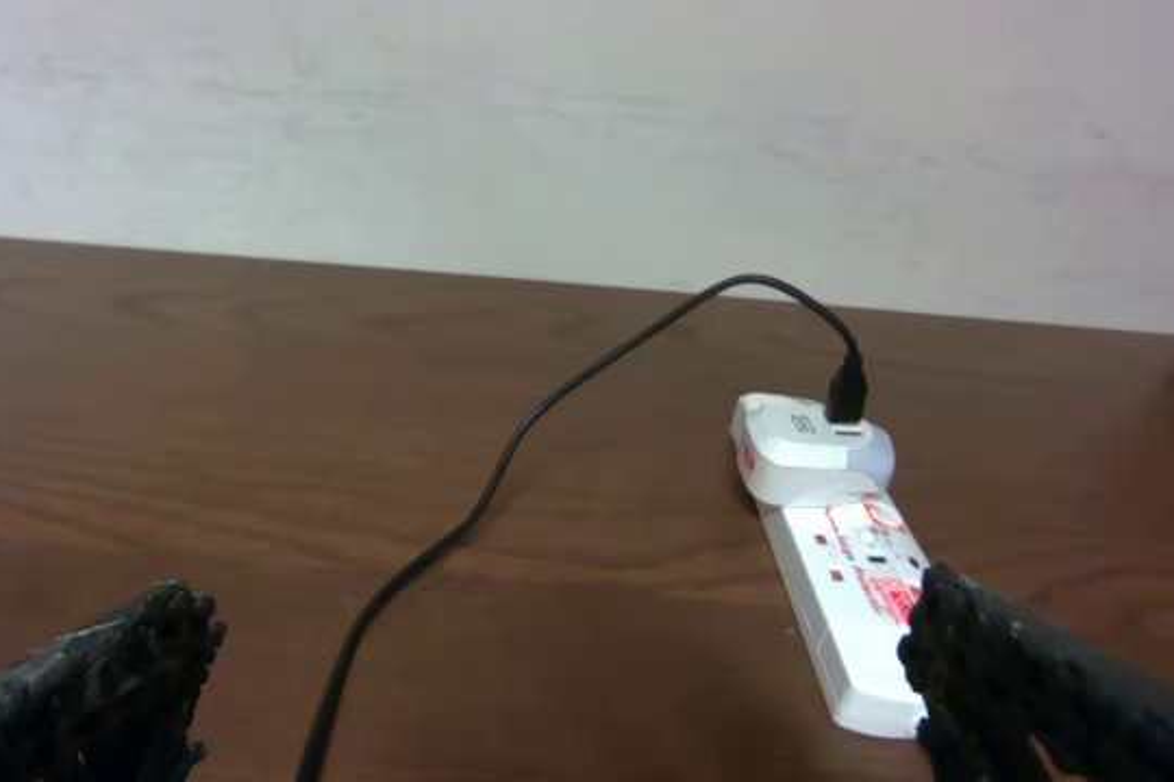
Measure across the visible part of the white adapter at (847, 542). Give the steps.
Actual span: about 15.2 cm
Opposite edges: (793, 398), (916, 725)
Apparent span = sqrt((916 - 793)^2 + (725 - 398)^2) = 349 px
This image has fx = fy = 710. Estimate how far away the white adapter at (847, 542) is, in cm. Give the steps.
Distance from the camera = focal length * actual span / apparent span = 710 * 15.2 / 349 = 30.9 cm
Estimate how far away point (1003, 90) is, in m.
0.527
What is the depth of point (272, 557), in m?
0.325
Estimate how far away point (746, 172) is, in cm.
56.8
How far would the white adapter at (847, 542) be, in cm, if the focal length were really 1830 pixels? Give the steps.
Distance from the camera = focal length * actual span / apparent span = 1830 * 15.2 / 349 = 79.7 cm
